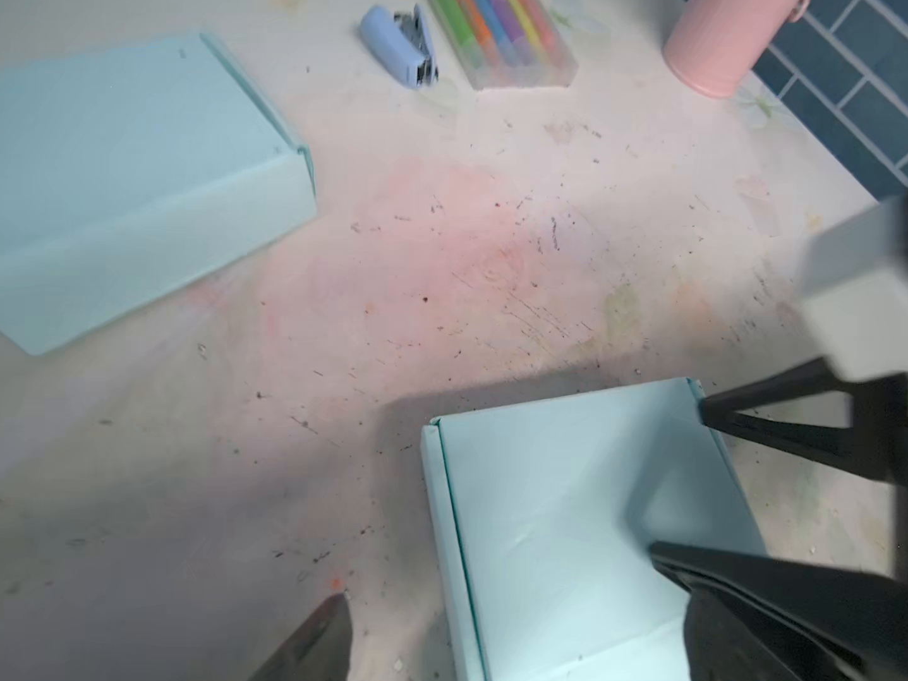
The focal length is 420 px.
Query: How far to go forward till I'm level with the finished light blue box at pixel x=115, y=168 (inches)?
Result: Approximately 6.3 inches.
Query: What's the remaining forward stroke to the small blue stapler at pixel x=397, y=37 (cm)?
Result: Still 33.0 centimetres.
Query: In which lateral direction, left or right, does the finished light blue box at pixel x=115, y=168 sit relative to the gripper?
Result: Left.
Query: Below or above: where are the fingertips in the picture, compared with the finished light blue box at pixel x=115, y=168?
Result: In the picture, the fingertips are below the finished light blue box at pixel x=115, y=168.
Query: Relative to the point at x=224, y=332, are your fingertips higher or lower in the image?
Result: In the image, the fingertips appear lower than the point at x=224, y=332.
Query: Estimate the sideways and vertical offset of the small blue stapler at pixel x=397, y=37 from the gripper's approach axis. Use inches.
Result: Go 3.3 inches left and 5.9 inches up.
